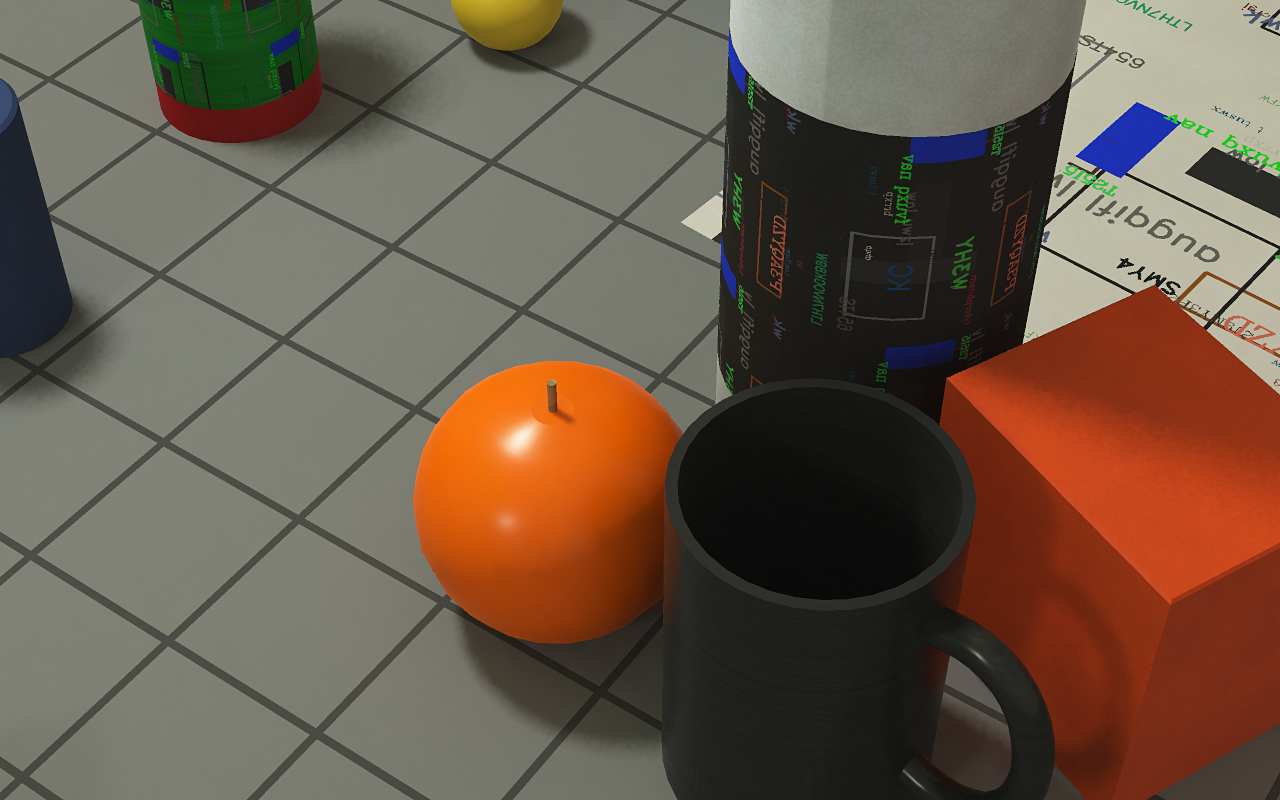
[request] Estimate how far from the lens the mug at <814, 666> is. (Unit: centimeters) Roughly is fine. Write numbers in words.
[reply] forty-six centimetres
[request] Estimate how far from the lens the spot at pixel <624, 480> is. (Unit: centimeters) Roughly is fine. Write numbers in words.
[reply] fifty-three centimetres
[request] Estimate how far from the lens the spot at pixel <1203, 616> is. (Unit: centimeters) Roughly is fine. Write numbers in words.
[reply] forty-eight centimetres
[request] Estimate how far from the lens the spot at pixel <643, 536> is. (Unit: centimeters) Roughly is fine. Write numbers in words.
[reply] fifty-three centimetres
